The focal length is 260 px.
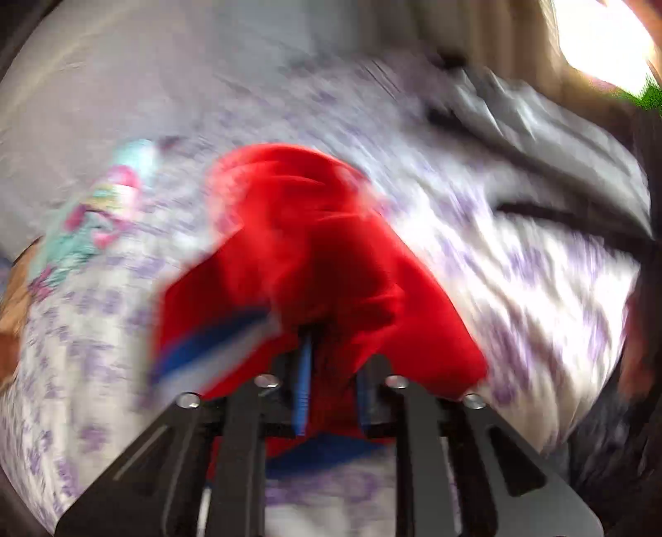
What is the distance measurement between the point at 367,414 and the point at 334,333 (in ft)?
0.127

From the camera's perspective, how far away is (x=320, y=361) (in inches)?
3.84

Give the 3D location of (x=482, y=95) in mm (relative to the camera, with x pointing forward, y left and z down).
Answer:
(316, -277, -320)

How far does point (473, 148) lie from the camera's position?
0.296m

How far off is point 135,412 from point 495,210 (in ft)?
1.235

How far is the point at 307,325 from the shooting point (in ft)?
0.339

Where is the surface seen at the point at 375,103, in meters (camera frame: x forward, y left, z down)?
(0.500, -0.110, -0.400)

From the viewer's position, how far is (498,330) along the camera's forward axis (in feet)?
0.447

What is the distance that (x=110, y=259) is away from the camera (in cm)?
29.3

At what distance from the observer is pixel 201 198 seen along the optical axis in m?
0.353

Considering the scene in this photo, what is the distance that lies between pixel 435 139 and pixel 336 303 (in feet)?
1.170

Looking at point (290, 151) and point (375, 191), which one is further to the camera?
point (375, 191)

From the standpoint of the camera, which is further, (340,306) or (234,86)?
(234,86)

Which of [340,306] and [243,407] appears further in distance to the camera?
[340,306]

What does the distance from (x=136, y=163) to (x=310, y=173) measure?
0.639 meters

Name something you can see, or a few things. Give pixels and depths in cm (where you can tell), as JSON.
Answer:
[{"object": "floral bed sheet", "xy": [517, 289], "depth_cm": 15.1}, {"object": "red pants", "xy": [306, 231]}]

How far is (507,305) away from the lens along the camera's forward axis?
0.478 ft

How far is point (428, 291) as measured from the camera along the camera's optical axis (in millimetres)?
125
